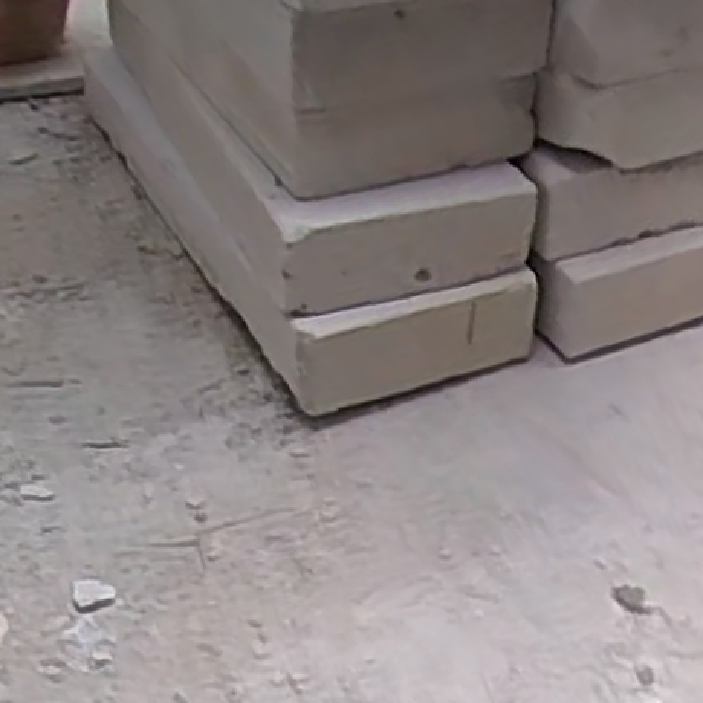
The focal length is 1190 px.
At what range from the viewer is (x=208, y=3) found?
35.22 inches

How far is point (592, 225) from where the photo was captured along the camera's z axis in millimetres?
941

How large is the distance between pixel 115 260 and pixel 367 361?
33.9 cm

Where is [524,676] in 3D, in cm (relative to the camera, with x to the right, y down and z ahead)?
(10.6, 19.8, 74.1)

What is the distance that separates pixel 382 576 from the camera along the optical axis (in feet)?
2.631

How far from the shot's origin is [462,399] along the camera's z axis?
951mm

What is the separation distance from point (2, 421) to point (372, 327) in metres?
0.305

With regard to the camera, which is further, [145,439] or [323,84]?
[145,439]

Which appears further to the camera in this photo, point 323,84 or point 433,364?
point 433,364

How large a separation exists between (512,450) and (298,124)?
289 millimetres

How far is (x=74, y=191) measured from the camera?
1.274m

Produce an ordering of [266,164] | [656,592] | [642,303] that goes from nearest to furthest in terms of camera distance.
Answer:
[656,592] < [266,164] < [642,303]

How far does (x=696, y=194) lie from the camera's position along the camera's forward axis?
95.9 cm

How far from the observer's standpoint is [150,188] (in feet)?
3.977

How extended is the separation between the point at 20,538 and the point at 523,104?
0.486 metres

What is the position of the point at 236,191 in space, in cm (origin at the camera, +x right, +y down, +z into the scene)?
(-9.1, -12.6, 92.9)

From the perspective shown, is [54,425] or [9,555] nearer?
[9,555]

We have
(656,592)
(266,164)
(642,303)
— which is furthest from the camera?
(642,303)

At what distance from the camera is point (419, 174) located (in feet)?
2.971

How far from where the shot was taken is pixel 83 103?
144.0cm

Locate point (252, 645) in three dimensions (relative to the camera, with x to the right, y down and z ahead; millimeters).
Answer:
(-63, 187, 765)

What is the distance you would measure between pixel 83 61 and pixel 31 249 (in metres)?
0.394

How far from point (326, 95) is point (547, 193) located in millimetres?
198
